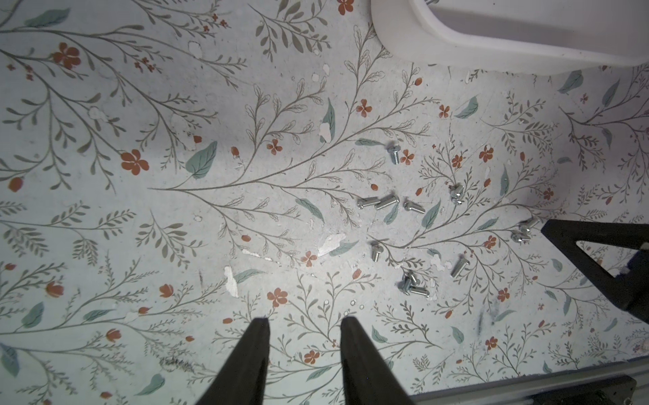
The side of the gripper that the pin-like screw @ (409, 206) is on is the right.
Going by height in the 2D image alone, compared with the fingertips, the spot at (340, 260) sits higher.
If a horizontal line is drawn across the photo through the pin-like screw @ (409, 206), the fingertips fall below it.
